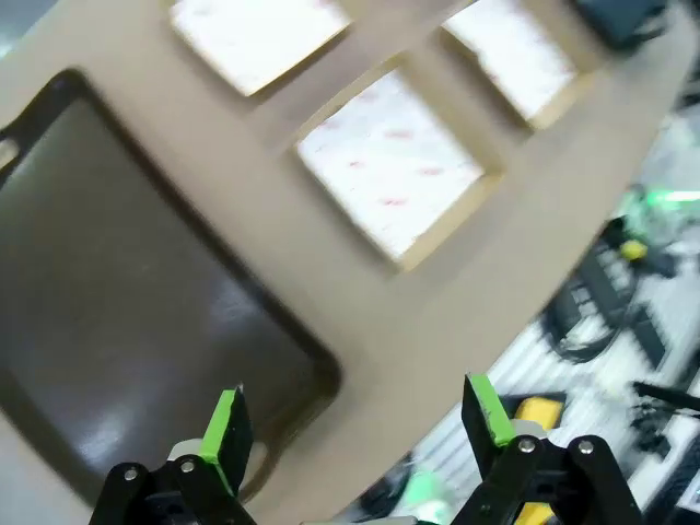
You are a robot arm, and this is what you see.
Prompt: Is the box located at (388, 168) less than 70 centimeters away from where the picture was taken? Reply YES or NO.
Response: YES

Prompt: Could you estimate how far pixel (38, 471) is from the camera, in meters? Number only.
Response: 0.284

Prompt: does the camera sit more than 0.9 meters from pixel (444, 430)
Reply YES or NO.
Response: NO

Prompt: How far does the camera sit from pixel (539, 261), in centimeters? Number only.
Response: 36.9

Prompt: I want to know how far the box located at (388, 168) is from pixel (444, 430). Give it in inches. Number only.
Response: 14.4

